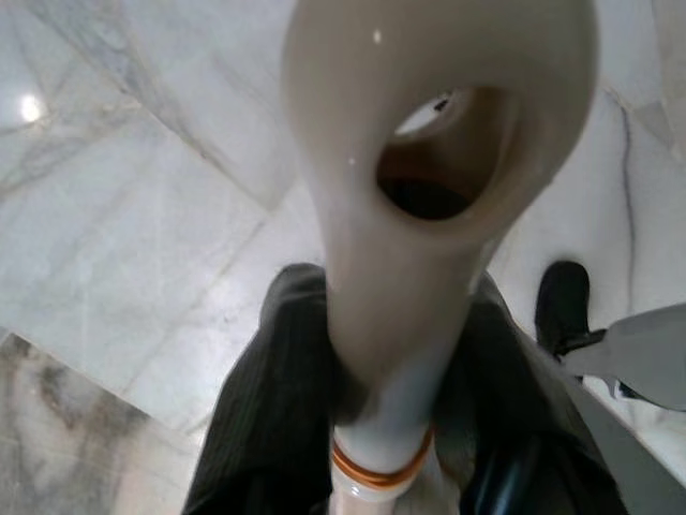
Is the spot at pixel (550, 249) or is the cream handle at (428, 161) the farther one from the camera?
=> the spot at pixel (550, 249)
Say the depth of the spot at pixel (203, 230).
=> approximately 605 mm
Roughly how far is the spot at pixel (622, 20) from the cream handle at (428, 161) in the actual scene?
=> approximately 696 mm
